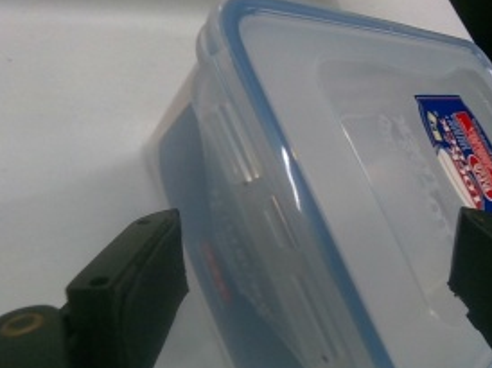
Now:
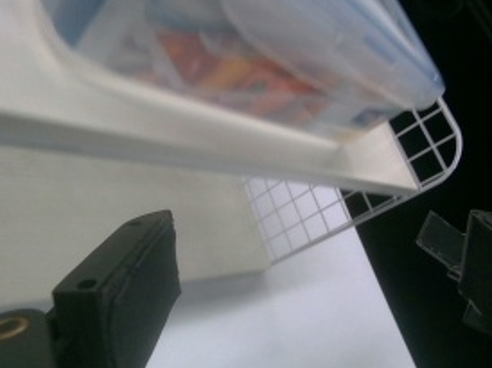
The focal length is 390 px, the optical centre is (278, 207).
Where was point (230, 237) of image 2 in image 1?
out of view
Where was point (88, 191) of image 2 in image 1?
out of view
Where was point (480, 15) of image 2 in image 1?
out of view
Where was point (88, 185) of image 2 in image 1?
out of view
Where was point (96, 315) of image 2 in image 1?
on the gripper
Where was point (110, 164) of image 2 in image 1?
out of view
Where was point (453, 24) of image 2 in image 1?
out of view
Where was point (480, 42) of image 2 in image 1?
out of view
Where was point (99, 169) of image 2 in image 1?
out of view
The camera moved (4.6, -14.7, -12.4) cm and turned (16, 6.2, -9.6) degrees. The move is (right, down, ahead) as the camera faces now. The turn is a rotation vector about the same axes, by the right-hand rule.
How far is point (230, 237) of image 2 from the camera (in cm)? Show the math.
Match in image 1: out of view, so can't triangulate
Depth by eye ≈ 41.5 cm
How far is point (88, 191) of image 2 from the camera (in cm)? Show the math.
Match in image 1: out of view, so can't triangulate
Depth by eye ≈ 31.4 cm
